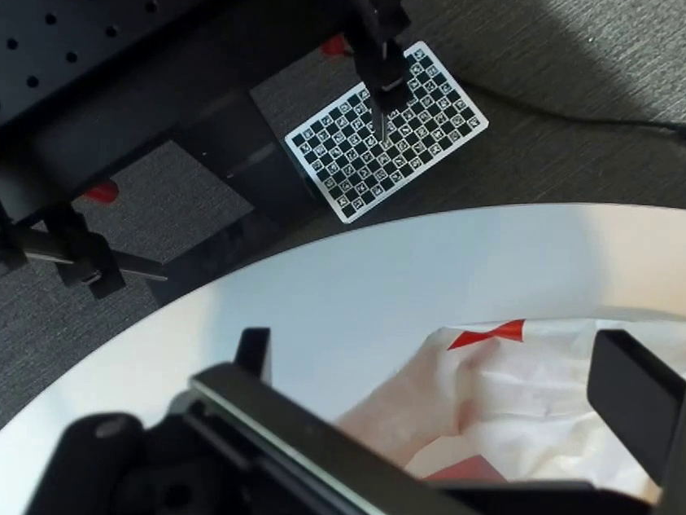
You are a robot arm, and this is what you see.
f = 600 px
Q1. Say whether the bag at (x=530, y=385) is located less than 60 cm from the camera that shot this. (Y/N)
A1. Y.

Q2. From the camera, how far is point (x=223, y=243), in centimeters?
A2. 112.3 cm.

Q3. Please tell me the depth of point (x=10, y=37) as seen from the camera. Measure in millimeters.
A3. 331 mm.

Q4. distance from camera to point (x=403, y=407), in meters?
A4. 0.314 m.

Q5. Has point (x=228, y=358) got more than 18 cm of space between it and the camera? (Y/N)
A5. Y.

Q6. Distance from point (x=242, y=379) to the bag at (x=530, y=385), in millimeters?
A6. 239 mm.

